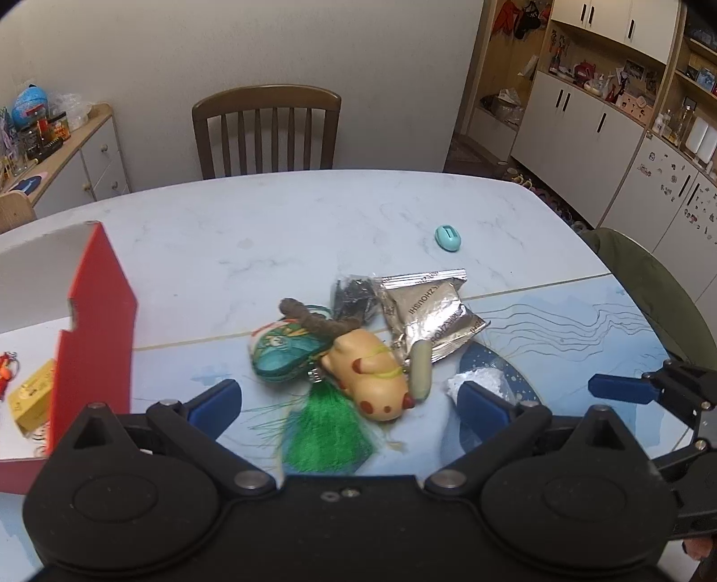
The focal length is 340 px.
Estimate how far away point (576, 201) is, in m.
1.80
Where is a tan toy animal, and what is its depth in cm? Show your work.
Position in the image: (364, 366)
Edge pixels: (339, 336), (401, 415)
Apparent span = √((401 - 339)² + (415 - 336)²) = 100 px
True span ≈ 7.4 cm
Distance = focal length × true span / apparent span = 340 × 7.4 / 100 = 25.2 cm
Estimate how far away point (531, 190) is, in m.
2.10
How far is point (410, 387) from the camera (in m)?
0.26
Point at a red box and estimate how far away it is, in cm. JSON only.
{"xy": [80, 263], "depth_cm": 18.9}
